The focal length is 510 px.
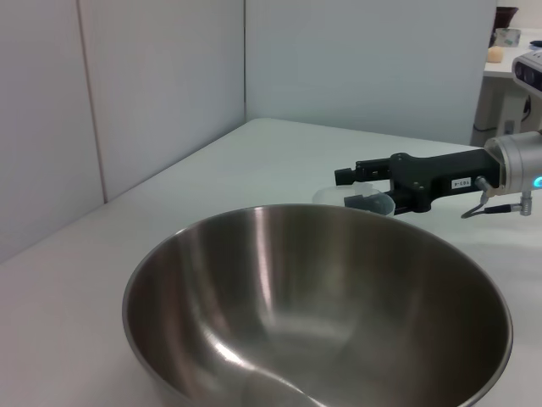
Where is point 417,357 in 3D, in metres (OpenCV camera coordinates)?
(0.105, 0.105, 0.359)

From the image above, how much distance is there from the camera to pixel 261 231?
0.41 meters

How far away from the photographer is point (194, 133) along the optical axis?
2.507ft

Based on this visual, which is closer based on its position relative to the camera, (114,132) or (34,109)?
(34,109)

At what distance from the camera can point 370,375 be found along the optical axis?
360 mm

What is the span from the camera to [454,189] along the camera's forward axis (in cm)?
47.8

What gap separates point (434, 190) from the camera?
1.573 feet

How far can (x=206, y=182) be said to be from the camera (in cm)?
66.5

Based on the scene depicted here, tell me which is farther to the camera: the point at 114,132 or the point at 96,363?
the point at 114,132

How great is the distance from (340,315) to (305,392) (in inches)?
3.03

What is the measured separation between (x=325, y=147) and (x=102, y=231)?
0.37m

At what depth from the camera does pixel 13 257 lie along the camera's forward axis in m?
0.50

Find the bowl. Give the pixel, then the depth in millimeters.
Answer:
[255,281], 406 millimeters

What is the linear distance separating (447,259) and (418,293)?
34mm

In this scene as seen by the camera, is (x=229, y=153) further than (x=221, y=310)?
Yes

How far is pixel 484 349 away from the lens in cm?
29.5

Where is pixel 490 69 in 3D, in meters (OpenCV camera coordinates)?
(0.660, -0.398, 1.526)

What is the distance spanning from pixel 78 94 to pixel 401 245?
360 millimetres
